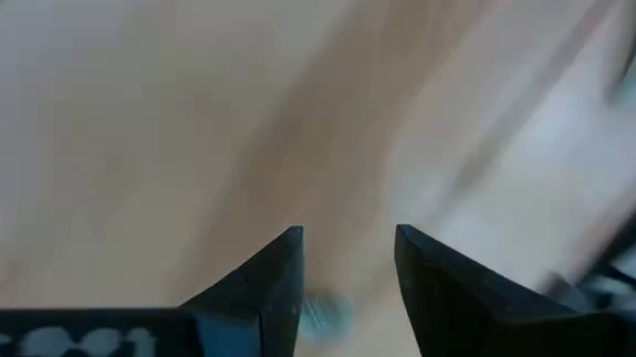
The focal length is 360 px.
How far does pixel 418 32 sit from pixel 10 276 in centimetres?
17.2

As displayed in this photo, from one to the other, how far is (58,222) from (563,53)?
224 mm

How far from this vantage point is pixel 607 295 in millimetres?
239

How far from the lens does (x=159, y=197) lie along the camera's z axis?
13.0cm

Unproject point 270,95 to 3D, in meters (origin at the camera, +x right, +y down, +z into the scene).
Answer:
(-0.017, -0.030, 0.130)

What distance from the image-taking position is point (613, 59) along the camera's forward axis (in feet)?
0.591

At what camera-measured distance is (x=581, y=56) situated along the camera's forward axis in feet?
0.566

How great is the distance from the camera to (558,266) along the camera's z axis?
9.18 inches

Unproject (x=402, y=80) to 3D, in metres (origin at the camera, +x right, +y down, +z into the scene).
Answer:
(0.034, -0.040, 0.145)

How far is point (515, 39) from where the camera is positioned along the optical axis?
0.512ft

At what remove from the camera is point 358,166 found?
0.502 feet

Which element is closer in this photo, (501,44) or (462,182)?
(501,44)

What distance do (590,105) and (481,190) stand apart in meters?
0.075

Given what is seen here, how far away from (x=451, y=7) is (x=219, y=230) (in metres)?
0.128

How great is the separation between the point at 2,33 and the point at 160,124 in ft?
0.152

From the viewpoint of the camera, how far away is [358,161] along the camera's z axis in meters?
0.152

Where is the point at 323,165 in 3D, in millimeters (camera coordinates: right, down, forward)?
(2, -5, 147)

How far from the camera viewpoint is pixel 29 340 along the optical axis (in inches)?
1.36

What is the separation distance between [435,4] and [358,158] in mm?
67

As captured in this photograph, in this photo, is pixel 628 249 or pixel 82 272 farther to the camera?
pixel 628 249

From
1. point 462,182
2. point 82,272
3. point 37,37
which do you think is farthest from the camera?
point 462,182

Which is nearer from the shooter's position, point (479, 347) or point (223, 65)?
point (479, 347)

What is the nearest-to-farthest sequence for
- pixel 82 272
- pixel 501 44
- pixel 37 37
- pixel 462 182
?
1. pixel 37 37
2. pixel 82 272
3. pixel 501 44
4. pixel 462 182
